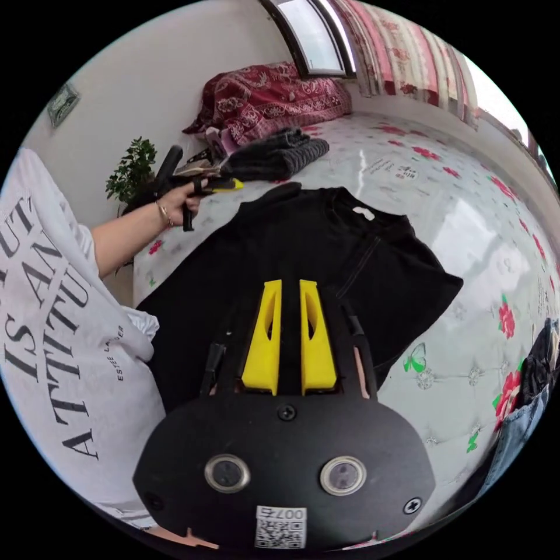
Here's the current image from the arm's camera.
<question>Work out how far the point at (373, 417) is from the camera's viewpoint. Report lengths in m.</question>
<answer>0.04 metres</answer>
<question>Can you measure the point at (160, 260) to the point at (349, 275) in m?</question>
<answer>0.63 metres</answer>
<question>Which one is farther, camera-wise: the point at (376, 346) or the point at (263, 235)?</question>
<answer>The point at (263, 235)</answer>
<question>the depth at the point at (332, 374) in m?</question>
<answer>0.06 metres</answer>
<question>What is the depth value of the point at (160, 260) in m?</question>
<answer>0.52 metres</answer>
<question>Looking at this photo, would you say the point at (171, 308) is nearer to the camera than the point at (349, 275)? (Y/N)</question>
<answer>N</answer>
